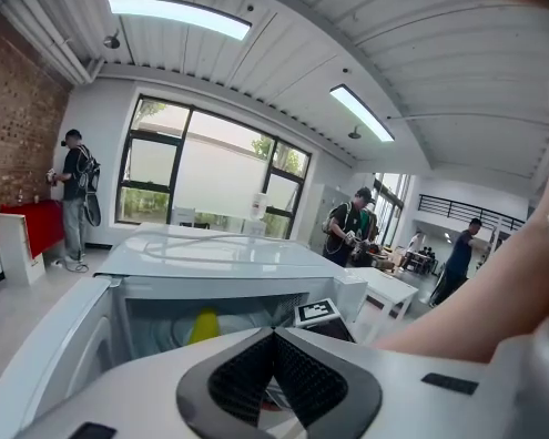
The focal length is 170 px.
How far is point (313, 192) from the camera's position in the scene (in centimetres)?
359.2

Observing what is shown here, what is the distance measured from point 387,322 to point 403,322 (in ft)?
1.229

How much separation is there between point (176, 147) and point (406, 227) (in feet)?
23.783

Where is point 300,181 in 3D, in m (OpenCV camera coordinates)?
(0.595, -0.907, 3.949)

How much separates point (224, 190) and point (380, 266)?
4016 millimetres

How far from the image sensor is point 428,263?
16.708 ft

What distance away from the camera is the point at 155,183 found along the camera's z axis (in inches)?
100.60

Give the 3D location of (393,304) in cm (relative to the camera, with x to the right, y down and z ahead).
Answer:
(88.5, 59.4, 98.6)

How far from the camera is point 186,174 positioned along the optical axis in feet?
9.124

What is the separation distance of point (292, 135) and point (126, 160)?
303.3 cm

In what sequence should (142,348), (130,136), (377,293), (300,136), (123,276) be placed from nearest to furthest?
1. (123,276)
2. (142,348)
3. (377,293)
4. (130,136)
5. (300,136)

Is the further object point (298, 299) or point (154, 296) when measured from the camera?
point (298, 299)

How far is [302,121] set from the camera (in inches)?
122.74

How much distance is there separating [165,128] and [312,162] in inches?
118.62

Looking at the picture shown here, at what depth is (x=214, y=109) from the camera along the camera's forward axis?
266.0 cm

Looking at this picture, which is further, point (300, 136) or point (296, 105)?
point (300, 136)

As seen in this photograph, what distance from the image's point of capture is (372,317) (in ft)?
6.808

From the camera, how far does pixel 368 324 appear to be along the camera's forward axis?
1889 millimetres

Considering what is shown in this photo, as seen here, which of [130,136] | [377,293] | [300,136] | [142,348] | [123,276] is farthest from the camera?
[300,136]

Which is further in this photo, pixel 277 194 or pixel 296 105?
pixel 277 194

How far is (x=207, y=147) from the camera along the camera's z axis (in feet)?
9.444

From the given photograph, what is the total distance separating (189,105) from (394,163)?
13.616ft

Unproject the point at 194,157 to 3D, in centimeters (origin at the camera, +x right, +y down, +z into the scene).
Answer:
(-139.5, -112.4, 279.6)
